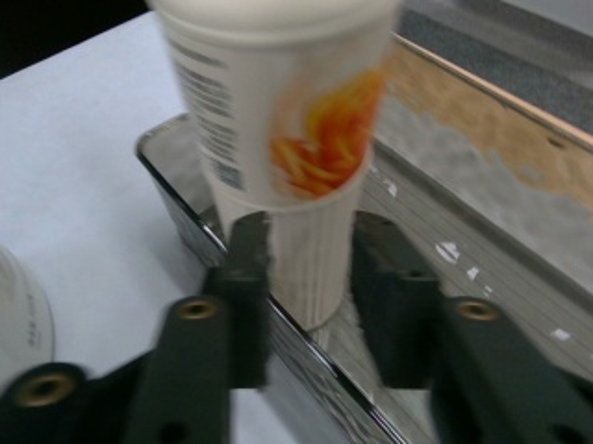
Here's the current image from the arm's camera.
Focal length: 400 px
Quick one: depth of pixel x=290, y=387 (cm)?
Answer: 19.7 cm
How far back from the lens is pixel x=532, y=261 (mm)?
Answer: 232 mm
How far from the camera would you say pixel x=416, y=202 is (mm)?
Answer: 256 mm
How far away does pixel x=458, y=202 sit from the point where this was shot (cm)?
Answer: 25.5 cm
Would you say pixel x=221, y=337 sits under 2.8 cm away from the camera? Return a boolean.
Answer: false
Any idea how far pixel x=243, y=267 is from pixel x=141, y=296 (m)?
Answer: 0.167 m
